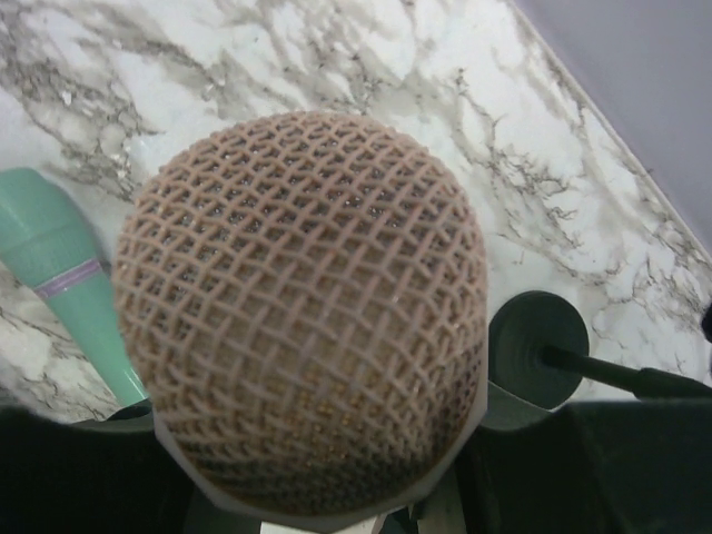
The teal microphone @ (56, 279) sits 9.4 inches from the camera.
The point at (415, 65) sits 13.7 inches from the camera.
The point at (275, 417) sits 2.4 inches from the camera.
